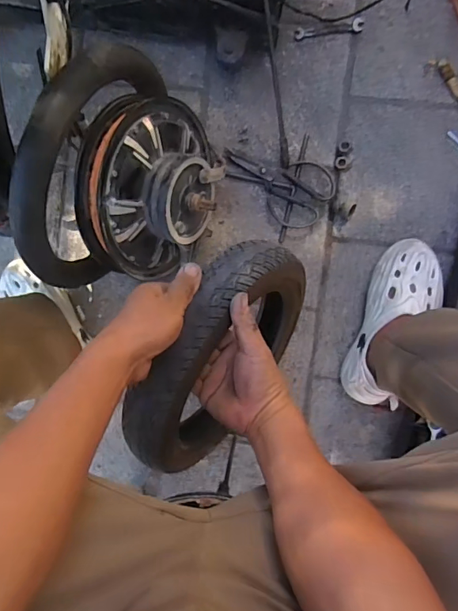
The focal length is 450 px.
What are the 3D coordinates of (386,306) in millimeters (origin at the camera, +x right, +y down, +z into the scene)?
(245, 5, 722)

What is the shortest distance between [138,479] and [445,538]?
569 mm

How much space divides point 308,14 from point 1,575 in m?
0.969

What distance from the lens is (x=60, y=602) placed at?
35.1 centimetres

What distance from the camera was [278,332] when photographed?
28.07 inches

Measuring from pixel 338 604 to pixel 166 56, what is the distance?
2.952 ft

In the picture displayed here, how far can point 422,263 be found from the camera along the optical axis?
74.6cm

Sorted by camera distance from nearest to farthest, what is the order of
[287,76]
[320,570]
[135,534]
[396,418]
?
[320,570] → [135,534] → [396,418] → [287,76]

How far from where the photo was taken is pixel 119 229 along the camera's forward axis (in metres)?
0.633

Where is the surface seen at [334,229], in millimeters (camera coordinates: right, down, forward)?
(184, -130, 824)

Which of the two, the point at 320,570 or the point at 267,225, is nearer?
the point at 320,570

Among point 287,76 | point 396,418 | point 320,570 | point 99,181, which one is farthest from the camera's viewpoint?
point 287,76

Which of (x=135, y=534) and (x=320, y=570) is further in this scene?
(x=135, y=534)

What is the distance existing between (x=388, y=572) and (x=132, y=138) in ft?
1.866

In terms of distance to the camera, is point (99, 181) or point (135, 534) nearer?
point (135, 534)

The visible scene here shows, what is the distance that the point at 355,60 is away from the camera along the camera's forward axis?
0.874 m

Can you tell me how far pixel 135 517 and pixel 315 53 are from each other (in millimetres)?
840

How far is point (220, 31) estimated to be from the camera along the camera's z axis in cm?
80.6

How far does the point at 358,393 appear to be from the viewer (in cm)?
74.3

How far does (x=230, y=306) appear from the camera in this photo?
19.00 inches

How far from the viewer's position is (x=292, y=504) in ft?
1.266

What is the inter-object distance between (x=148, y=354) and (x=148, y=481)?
0.463m

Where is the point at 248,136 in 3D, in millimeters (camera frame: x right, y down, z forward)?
(32, -301, 853)
